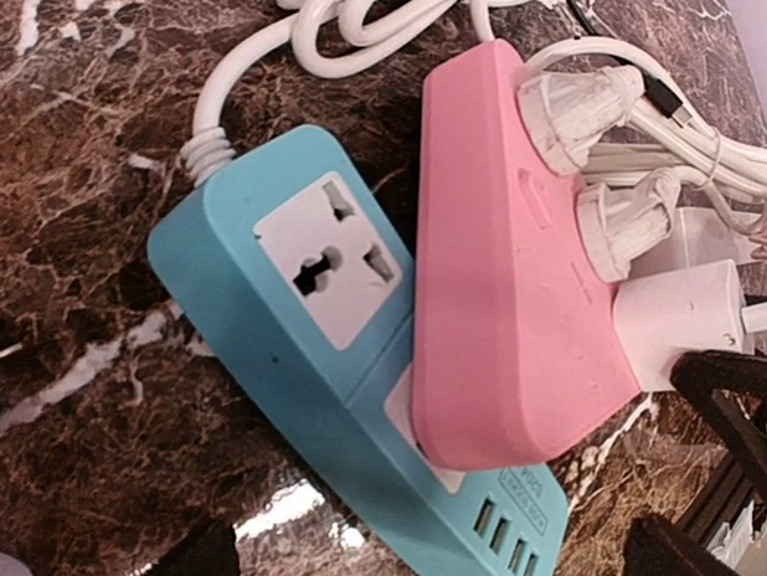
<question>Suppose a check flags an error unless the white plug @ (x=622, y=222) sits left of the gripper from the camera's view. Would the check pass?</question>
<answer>no</answer>
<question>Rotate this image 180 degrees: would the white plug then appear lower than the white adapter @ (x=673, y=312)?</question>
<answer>yes</answer>
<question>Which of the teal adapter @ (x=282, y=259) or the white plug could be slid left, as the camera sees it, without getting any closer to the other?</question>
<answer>the teal adapter</answer>
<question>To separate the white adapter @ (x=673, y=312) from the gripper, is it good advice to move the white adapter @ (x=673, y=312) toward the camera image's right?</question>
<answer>yes</answer>
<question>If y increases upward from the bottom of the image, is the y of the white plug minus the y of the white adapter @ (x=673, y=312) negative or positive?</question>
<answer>positive</answer>
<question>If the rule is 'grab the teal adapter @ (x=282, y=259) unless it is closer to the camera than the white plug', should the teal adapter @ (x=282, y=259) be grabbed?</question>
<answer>no</answer>
